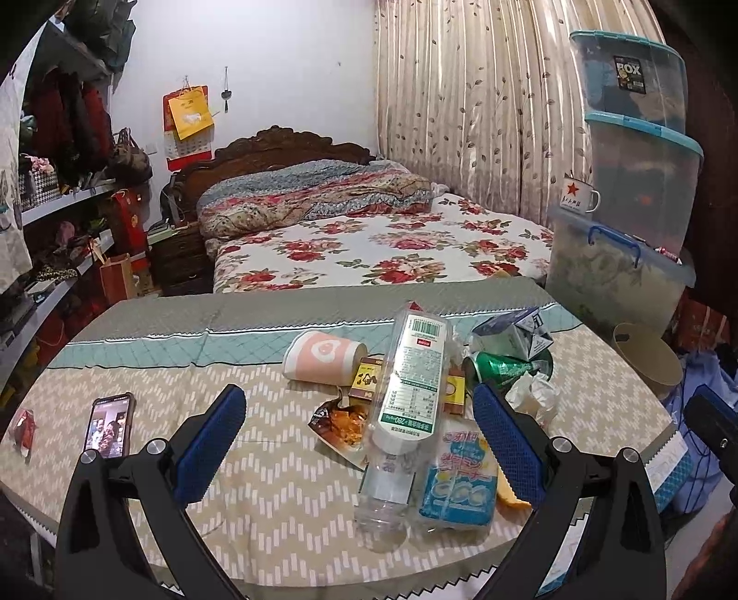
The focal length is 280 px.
[INFO] the desk at x=185, y=383 depth from viewpoint: 31.5 centimetres
[INFO] lens-to-spot at pixel x=251, y=125 distance: 178.0 centimetres
[INFO] depth to the spot at pixel x=213, y=93: 148.9 centimetres
